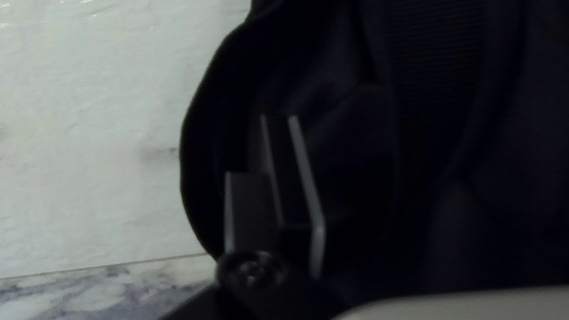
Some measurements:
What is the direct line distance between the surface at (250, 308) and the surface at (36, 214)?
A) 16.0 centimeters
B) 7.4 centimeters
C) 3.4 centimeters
A
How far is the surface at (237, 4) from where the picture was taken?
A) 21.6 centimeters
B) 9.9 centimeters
A
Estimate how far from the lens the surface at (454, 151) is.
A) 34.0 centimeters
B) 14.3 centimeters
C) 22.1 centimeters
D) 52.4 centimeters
C
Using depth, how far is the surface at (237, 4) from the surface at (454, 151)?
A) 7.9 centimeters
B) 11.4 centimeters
A
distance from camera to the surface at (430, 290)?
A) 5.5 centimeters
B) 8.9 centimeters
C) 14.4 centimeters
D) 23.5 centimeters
D
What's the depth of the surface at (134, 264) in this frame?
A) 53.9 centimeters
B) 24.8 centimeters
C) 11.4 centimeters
B
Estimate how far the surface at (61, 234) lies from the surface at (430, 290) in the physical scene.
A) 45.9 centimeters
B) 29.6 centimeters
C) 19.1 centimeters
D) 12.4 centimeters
D
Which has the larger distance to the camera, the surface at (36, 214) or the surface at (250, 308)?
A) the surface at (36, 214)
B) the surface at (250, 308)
A
